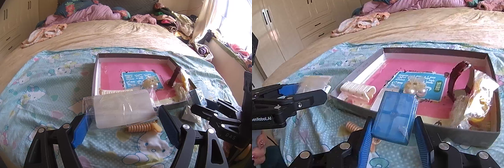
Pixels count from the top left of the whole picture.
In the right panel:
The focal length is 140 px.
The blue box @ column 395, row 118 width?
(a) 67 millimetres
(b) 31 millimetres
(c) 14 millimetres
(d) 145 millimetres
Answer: (b) 31 millimetres
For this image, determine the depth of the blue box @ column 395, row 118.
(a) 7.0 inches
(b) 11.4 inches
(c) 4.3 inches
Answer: (c) 4.3 inches
